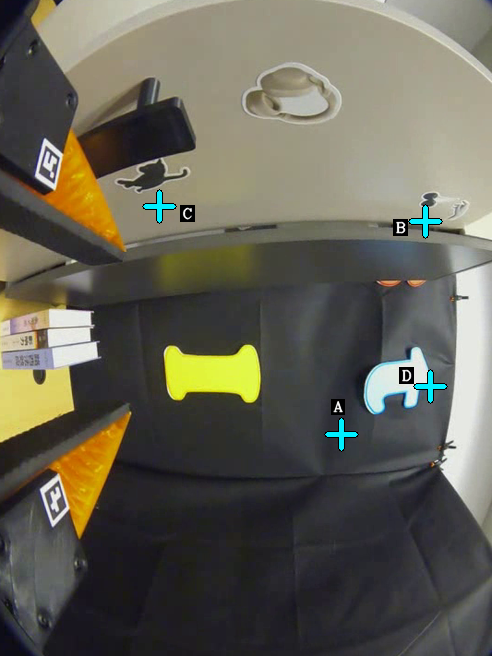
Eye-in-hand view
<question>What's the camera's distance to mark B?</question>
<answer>about 282 mm</answer>
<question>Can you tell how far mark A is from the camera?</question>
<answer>about 843 mm</answer>
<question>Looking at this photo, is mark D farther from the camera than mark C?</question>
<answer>yes</answer>
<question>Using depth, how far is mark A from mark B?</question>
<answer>about 736 mm</answer>
